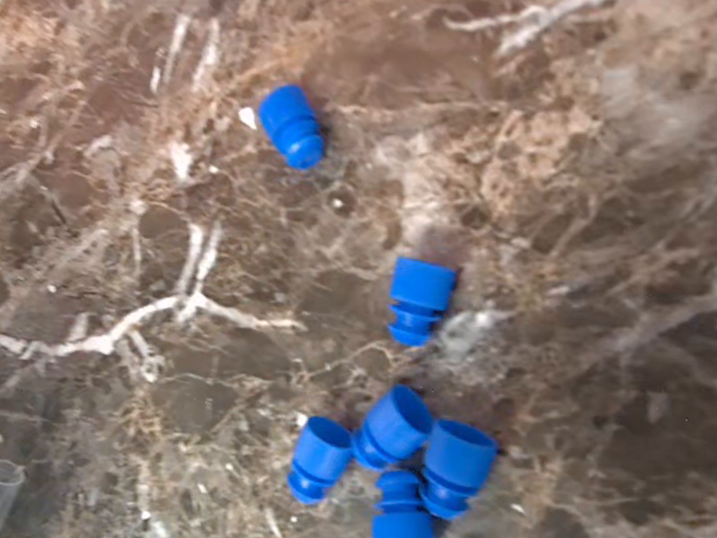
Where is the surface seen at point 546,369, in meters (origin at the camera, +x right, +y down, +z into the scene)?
(0.046, 0.024, 0.149)

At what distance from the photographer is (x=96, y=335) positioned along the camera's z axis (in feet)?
0.737

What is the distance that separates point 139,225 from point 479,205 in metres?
0.128

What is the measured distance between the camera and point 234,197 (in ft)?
0.670

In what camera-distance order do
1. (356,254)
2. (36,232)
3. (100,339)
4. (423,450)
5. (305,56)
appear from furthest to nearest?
(36,232) → (100,339) → (305,56) → (356,254) → (423,450)

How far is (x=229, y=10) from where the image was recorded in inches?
8.62

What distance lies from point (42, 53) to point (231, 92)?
0.114m

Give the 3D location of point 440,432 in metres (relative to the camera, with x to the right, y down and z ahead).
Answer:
(0.020, 0.038, 0.145)

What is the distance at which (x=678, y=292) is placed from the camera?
0.460 feet

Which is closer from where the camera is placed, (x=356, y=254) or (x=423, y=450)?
(x=423, y=450)

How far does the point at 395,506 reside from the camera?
14.9 cm

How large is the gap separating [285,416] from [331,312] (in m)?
0.033

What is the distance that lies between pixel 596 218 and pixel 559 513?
0.218 ft

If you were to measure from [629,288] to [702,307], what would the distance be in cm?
1.5

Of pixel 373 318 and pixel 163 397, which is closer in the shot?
pixel 373 318

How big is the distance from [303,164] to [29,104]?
0.157m

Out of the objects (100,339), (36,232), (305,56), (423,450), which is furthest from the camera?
(36,232)

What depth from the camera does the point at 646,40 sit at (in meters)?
0.154

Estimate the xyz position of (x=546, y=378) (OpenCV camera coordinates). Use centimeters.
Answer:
(4.6, 2.6, 14.9)

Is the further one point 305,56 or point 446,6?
point 305,56

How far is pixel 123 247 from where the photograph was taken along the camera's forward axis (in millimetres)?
226

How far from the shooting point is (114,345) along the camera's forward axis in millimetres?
219

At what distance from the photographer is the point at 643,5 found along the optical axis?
15.6cm
